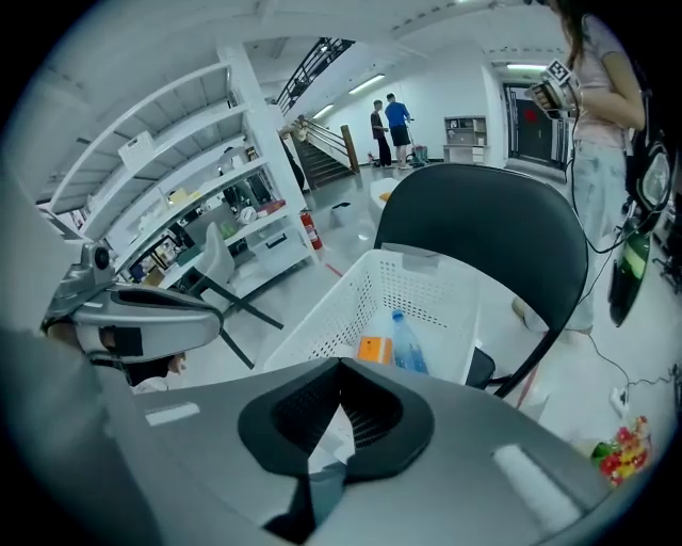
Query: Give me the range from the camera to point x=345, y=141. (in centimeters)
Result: ~321.9cm
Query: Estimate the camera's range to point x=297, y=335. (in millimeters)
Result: ~269mm
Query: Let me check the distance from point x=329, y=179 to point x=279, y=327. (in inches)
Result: ~157.1in
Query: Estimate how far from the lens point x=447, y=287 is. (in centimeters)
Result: ~30.5cm
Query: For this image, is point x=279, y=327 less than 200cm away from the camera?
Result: Yes
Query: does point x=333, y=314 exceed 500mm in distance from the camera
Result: No
